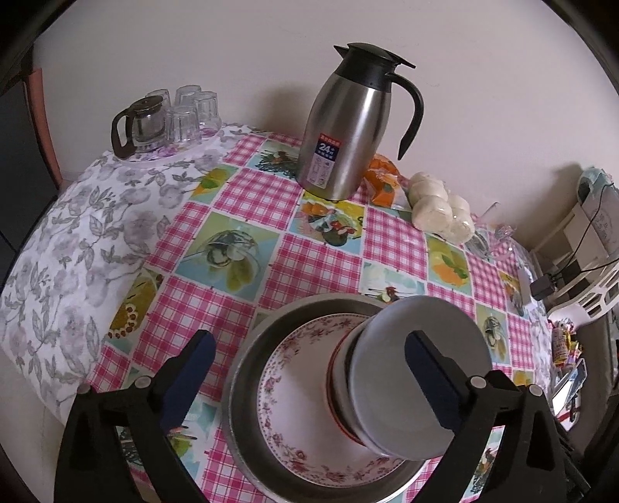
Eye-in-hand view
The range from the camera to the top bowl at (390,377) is 0.13 metres.
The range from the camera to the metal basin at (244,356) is 0.19 metres.
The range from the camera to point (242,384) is 0.18 metres.
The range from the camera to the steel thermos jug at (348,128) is 0.30 metres.
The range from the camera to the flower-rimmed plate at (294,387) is 0.21 metres.
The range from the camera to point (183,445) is 0.17 metres.
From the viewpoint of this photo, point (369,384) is 0.12 metres away.
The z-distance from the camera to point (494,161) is 0.43 metres.
